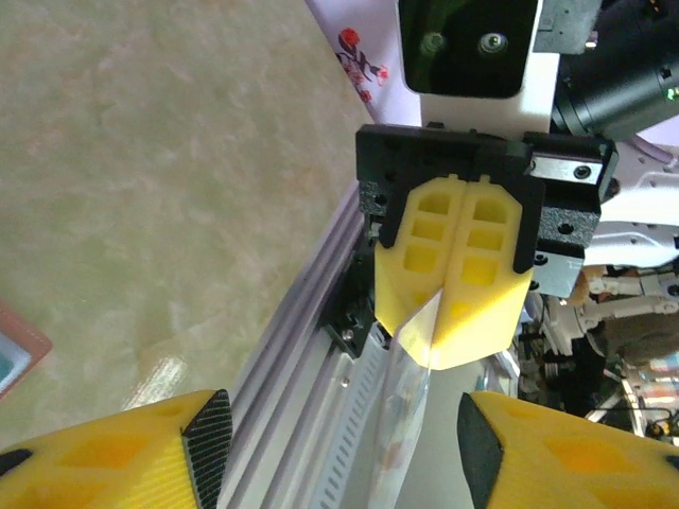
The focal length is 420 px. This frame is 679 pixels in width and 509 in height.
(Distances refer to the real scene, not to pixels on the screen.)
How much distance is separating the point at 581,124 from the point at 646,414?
137.56 inches

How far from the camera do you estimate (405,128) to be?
6.80 inches

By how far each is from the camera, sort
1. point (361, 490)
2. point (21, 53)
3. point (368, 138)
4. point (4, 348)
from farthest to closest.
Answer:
point (361, 490) → point (21, 53) → point (4, 348) → point (368, 138)

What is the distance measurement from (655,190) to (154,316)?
1.214 ft

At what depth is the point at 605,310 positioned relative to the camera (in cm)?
121.9

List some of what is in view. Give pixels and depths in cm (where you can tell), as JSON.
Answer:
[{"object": "card", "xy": [408, 424]}, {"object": "aluminium rail", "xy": [318, 350], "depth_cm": 43.5}]

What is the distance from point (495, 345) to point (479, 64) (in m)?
0.093

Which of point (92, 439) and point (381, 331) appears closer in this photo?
point (92, 439)

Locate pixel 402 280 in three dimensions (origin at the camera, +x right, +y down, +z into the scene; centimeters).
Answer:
(2.0, 0.8, 13.4)

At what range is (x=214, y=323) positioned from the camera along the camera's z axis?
338mm

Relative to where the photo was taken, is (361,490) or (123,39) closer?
(123,39)

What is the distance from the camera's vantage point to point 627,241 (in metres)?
0.385

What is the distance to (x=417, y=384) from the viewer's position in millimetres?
123

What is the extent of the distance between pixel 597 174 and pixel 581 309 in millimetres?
1293

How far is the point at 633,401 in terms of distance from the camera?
9.401 feet

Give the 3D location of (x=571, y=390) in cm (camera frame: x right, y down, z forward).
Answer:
(179.5, 105.8, 320.1)

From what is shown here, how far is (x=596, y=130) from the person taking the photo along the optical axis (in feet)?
0.689

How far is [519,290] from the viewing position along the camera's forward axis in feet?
0.413
